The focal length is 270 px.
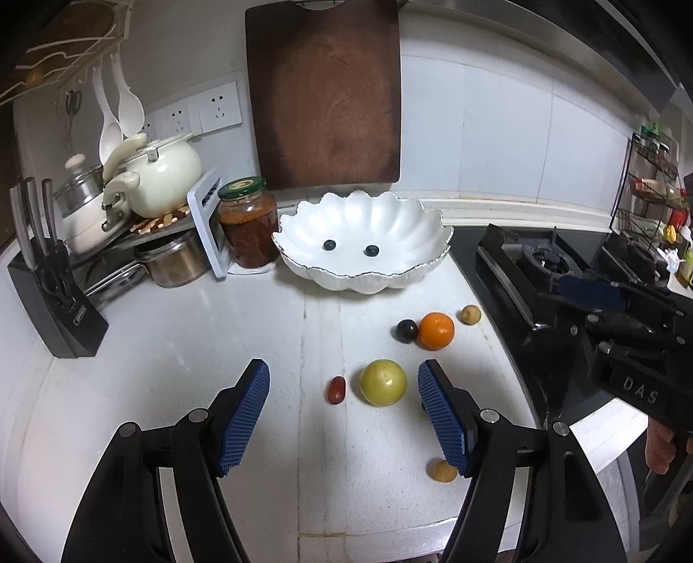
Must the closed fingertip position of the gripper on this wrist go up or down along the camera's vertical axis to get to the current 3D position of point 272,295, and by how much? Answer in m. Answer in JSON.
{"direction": "up", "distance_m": 0.034}

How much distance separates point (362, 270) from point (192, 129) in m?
0.437

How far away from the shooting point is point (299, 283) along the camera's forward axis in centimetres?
41.7

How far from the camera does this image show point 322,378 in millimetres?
288

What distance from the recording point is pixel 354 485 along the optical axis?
19.7 cm

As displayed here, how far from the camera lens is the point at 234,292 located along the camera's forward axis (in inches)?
16.22

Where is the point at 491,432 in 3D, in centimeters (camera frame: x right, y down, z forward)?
(4.6, 4.3, 6.5)

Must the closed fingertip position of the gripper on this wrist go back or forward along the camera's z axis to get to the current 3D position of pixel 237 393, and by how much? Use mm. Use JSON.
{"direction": "back", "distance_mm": 43}

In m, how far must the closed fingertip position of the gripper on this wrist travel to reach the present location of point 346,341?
0.198

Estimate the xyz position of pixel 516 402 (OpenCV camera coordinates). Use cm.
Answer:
(19.7, 12.3, 23.6)

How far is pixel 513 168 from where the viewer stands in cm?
48.3

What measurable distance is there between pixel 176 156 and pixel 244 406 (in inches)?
17.10

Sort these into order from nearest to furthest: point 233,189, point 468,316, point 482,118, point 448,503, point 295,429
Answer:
point 448,503 < point 295,429 < point 468,316 < point 233,189 < point 482,118

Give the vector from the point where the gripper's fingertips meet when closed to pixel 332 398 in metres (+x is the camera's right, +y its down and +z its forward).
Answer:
(-0.010, 0.071, 0.127)

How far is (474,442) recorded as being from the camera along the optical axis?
65 millimetres

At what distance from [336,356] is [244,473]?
0.171 meters

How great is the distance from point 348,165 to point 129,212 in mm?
437

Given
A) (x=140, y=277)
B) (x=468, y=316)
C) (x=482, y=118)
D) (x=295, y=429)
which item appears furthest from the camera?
(x=140, y=277)

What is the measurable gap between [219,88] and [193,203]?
10.06 inches

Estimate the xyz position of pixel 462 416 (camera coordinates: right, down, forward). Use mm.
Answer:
(39, 40, 74)

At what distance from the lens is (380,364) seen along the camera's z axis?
0.248m

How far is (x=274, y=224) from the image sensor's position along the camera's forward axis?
1.394 feet

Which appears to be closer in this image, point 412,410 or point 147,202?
point 412,410

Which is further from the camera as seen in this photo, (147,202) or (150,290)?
(150,290)

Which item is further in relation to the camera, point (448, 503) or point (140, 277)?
point (140, 277)

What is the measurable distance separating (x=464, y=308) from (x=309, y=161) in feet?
1.208

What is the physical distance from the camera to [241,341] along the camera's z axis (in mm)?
334
